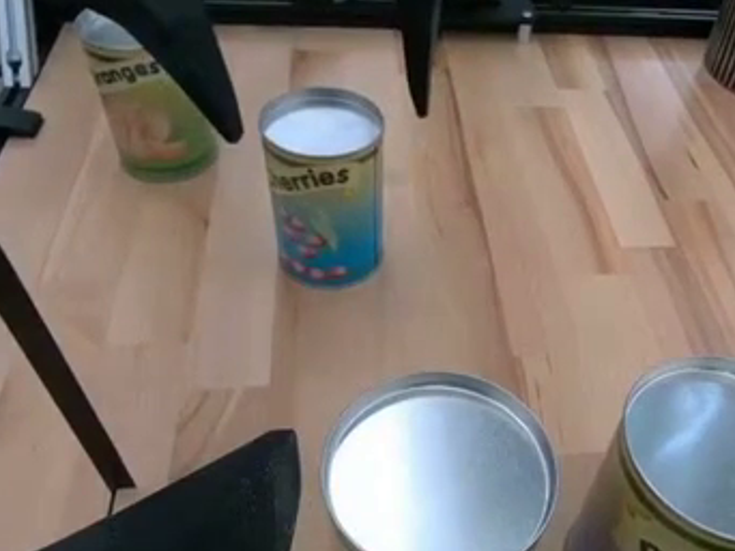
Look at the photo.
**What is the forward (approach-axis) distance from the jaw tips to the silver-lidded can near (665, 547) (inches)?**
Approximately 3.2 in

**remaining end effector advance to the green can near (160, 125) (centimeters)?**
Approximately 37.6 cm

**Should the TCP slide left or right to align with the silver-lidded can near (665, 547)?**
Right

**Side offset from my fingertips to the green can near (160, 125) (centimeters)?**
Left by 21.5 cm

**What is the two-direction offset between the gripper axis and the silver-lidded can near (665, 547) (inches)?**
Right by 1.9 in / down by 3.1 in

